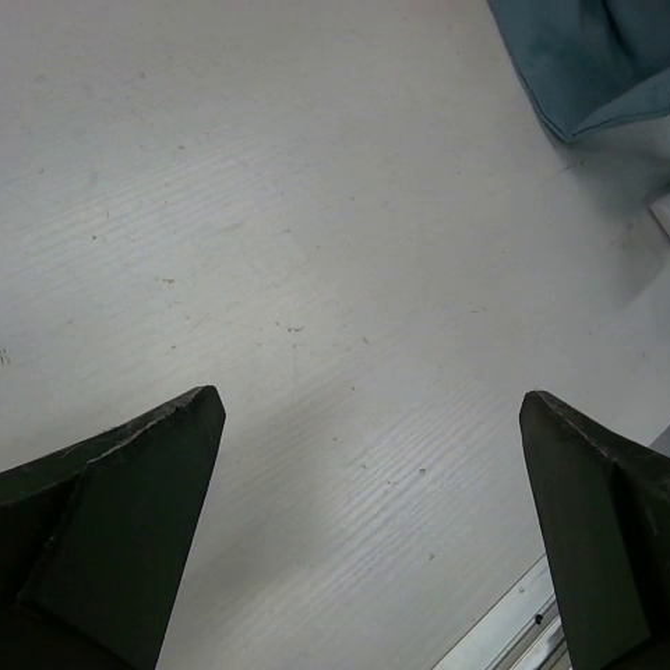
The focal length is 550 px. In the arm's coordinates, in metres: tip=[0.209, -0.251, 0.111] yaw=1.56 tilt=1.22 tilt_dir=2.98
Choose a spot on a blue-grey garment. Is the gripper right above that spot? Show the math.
Blue-grey garment: pixel (602, 63)
Where the gripper would land: (294, 441)
Offset right in the picture: about 0.178 m
Offset up in the picture: about 0.245 m
Picture right, in the arm's axes = (cos(yaw), sin(yaw)) = (cos(1.56), sin(1.56)) = (0.011, 1.000)
Picture up, in the arm's axes = (-sin(yaw), cos(yaw)) = (-1.000, 0.011)
Move = offset right * picture right + offset up * picture up = 0.178 * (0.011, 1.000) + 0.245 * (-1.000, 0.011) = (-0.243, 0.181) m
Target = tip + move = (0.209, -0.251) + (-0.243, 0.181) = (-0.034, -0.070) m
Length of the move = sqrt((-0.243)^2 + 0.181^2) = 0.303 m
Lined up (within 0.02 m)? 0.303 >= 0.02, so no
